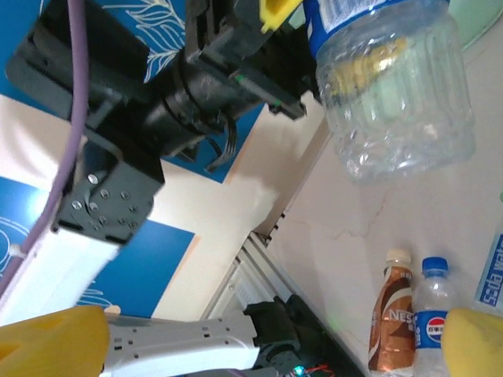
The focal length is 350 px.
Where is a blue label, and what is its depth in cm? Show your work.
Location: (429, 321)
Edges: (430, 310), (430, 348)
Span in pixels = 348 - 310 = 38 px
Physical span ≈ 4.0 cm
Depth = focal length × physical span / span in pixels = 350 × 4.0 / 38 = 36.8 cm
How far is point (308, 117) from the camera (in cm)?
75.6
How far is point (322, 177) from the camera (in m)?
0.693
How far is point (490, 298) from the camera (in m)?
0.355
